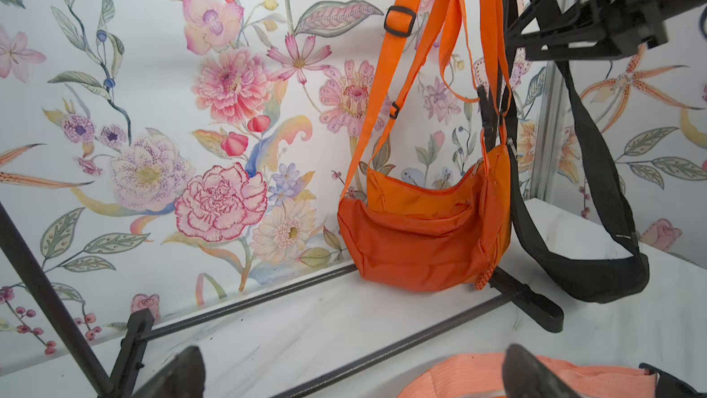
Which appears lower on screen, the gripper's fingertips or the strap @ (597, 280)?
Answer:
In the image, the gripper's fingertips appear lower than the strap @ (597, 280).
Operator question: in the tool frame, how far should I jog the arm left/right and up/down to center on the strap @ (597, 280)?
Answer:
The sideways and vertical offset from the gripper's axis to the strap @ (597, 280) is 0.295 m to the right and 0.168 m down.
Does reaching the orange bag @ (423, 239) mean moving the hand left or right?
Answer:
Hmm, right.
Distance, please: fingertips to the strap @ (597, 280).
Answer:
It measures 0.405 m.
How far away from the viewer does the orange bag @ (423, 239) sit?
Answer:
Maybe 0.491 m.
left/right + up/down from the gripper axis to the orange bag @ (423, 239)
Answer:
Shift 0.111 m to the right and 0.197 m down.
